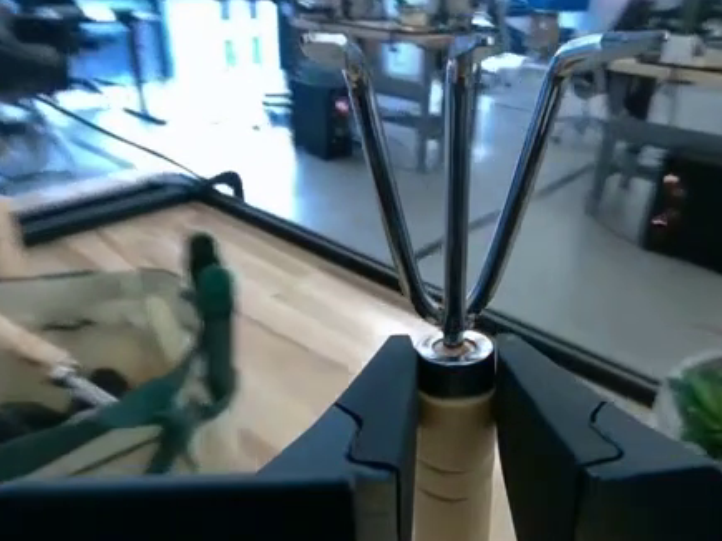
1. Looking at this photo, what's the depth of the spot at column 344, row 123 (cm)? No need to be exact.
Approx. 357 cm.
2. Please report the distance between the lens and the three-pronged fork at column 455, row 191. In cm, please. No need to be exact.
Approx. 9 cm.
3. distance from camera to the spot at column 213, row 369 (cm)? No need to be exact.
Approx. 26 cm.
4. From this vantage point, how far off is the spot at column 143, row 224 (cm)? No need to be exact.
Approx. 73 cm.
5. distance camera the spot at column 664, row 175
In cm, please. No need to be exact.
Approx. 249 cm.
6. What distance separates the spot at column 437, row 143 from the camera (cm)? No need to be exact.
Approx. 347 cm.
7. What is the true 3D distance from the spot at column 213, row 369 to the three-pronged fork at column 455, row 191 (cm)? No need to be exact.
Approx. 19 cm.
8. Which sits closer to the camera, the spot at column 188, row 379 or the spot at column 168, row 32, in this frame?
The spot at column 188, row 379.
